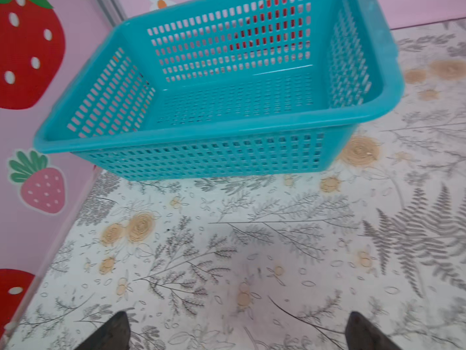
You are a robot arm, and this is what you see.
[request] What advance is still needed to bring the fingertips level with the teal basket at (235, 83) (cm)? Answer in JSON.
[reply] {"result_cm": 35.6}
[request] In the robot's wrist image, does the tool tip move up or down to aim at the teal basket at (235, 83)? Answer in JSON.
[reply] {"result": "up"}
